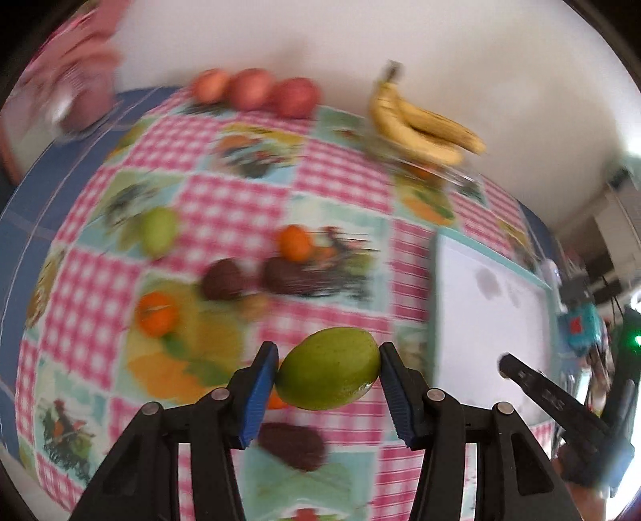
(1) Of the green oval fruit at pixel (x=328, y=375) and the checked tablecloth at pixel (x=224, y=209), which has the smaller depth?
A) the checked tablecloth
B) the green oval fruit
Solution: B)
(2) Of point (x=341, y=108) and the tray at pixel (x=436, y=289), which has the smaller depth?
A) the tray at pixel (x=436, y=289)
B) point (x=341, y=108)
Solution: A)
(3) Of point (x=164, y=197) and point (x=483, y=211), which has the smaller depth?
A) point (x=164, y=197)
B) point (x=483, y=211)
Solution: A)
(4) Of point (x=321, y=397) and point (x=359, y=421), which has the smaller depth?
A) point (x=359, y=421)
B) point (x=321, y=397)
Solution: B)
